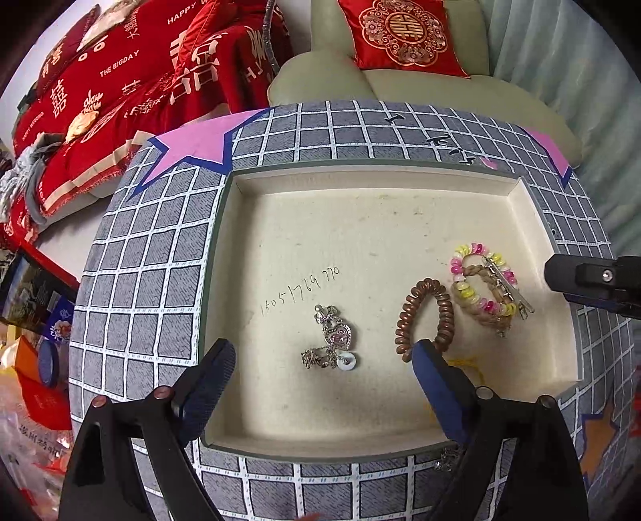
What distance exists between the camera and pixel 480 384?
14.4cm

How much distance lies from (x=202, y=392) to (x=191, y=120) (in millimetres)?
809

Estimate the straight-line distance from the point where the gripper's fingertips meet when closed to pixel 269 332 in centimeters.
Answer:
5.5

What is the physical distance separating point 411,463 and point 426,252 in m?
0.165

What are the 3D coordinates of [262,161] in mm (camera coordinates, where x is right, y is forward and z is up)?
(-66, 243, 122)

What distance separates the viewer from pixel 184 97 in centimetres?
50.9

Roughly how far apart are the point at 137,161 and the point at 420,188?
395 millimetres

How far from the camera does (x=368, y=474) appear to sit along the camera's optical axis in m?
0.128

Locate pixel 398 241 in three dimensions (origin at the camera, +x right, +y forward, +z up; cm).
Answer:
(6.1, 19.4, 2.7)

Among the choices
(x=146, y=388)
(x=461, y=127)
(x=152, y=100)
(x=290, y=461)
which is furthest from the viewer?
(x=152, y=100)

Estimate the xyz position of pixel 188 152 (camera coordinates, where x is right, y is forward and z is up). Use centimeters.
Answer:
(-18.3, 26.8, 16.5)

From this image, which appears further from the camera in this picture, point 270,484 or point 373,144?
point 373,144

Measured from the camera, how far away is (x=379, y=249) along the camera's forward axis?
19.1 centimetres

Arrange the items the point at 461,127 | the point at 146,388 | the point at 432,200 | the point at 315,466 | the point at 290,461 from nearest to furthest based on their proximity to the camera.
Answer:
the point at 290,461
the point at 315,466
the point at 146,388
the point at 432,200
the point at 461,127

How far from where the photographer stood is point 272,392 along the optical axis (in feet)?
0.503

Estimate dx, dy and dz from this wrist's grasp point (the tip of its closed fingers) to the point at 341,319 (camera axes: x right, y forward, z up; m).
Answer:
(0.013, 0.035, 0.004)

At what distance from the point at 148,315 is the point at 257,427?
137mm

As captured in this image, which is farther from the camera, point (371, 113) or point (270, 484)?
point (371, 113)

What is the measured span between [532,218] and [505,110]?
0.623m

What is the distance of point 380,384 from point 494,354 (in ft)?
0.318

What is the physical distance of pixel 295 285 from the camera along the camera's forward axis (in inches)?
7.17

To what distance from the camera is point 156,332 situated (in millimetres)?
174

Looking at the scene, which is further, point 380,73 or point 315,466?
point 380,73

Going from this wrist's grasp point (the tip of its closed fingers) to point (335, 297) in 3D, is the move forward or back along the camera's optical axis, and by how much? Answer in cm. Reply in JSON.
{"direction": "forward", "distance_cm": 4.7}

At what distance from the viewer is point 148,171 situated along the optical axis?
261mm

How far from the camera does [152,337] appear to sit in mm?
172

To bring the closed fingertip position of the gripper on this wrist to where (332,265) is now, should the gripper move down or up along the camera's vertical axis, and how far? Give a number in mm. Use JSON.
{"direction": "up", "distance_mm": 41}
